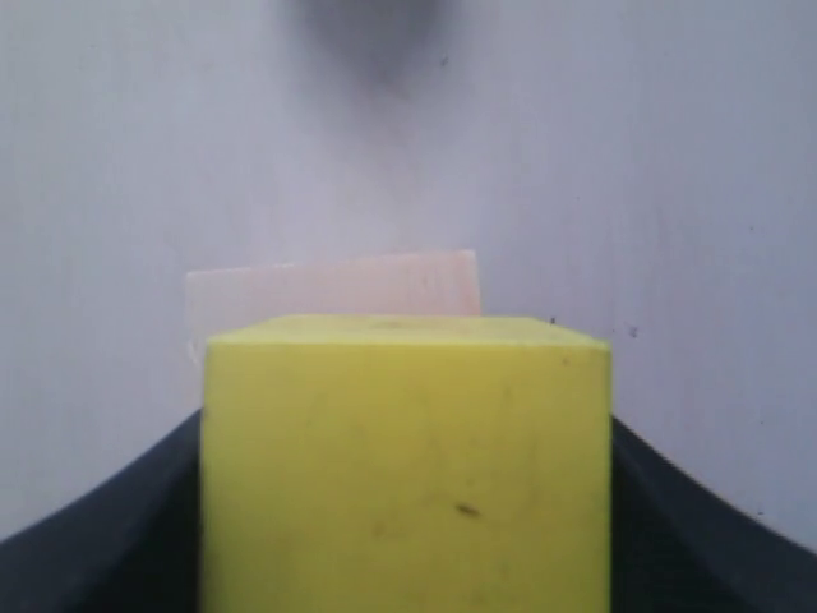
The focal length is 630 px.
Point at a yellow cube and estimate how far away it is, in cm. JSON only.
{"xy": [401, 465], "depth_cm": 8.0}
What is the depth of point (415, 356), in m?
0.08
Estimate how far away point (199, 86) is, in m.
0.25
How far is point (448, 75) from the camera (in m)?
0.25
